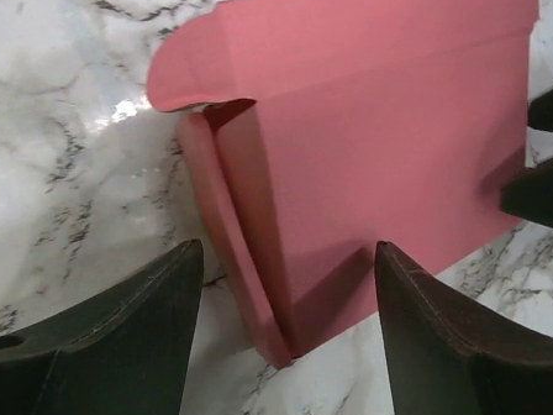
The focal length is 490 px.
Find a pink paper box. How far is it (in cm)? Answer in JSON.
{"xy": [372, 124], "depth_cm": 14.1}
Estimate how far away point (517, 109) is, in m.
0.181
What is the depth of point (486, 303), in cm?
22.5
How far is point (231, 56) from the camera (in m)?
0.110
